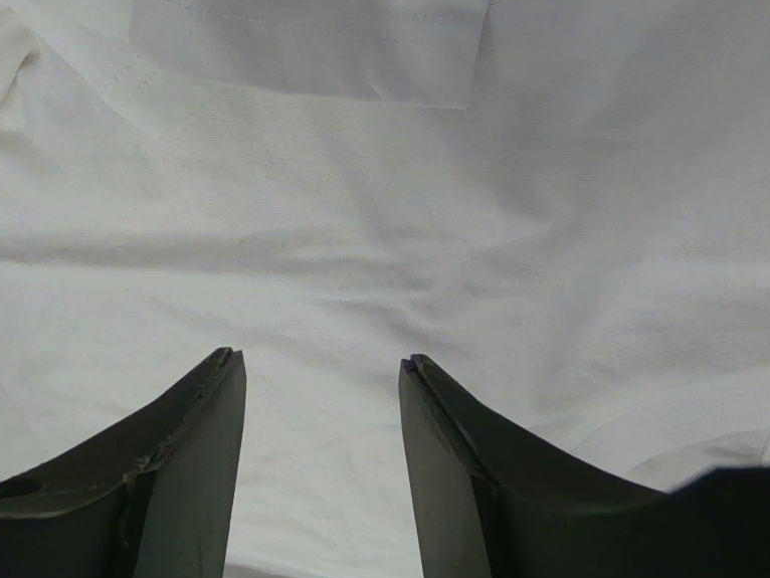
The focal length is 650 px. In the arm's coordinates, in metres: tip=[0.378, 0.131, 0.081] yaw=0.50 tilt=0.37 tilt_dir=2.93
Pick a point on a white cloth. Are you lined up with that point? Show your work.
White cloth: at (599, 214)
Where the gripper would land: (379, 218)
Offset right in the image ≈ 0.062 m
Offset up in the image ≈ 0.011 m
Image right, in the arm's axes = (cos(yaw), sin(yaw)) = (cos(0.50), sin(0.50)) = (0.878, 0.479)
Image up, in the arm's axes = (-sin(yaw), cos(yaw)) = (-0.479, 0.878)
Move = offset right * image right + offset up * image up = 0.062 * (0.878, 0.479) + 0.011 * (-0.479, 0.878) = (0.049, 0.039) m
New position = tip + move = (0.378, 0.131) + (0.049, 0.039) = (0.427, 0.170) m
Distance to move = sqrt(0.049^2 + 0.039^2) = 0.063 m
Lined up (within 0.02 m)? 0.063 >= 0.02, so no
